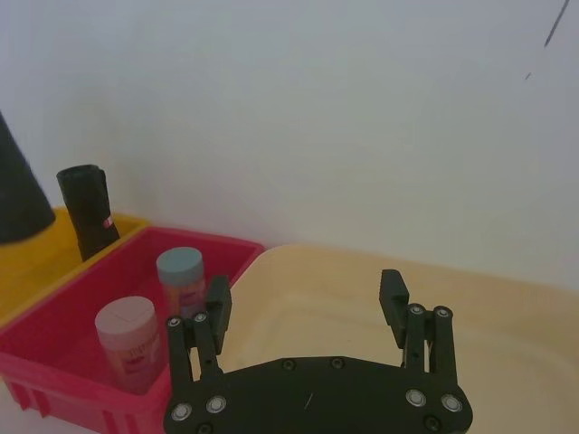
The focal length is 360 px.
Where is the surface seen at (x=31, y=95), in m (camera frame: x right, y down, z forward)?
(-0.369, -0.173, 0.499)

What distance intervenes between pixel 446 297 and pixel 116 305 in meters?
0.345

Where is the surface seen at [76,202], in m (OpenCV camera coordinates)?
(-0.254, -0.017, 0.417)

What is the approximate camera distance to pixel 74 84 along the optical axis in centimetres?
46.5

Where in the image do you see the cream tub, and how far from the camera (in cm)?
[507,326], 38.6 cm

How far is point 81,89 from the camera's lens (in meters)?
0.465

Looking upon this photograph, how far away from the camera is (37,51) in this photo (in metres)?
0.461

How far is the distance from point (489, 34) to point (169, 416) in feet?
1.105

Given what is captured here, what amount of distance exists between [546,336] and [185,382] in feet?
1.319

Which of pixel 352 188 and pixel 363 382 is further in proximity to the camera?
pixel 352 188

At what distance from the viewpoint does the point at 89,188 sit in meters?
0.416

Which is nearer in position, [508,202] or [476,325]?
[508,202]

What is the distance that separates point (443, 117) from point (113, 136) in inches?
16.25

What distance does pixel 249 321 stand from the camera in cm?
39.3

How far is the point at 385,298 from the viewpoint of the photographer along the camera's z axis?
0.167m

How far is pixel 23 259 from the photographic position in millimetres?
501

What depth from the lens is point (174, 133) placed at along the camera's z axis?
0.446m

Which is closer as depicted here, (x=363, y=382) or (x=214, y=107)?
(x=363, y=382)

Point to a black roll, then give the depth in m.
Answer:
[86,208], 0.423 m
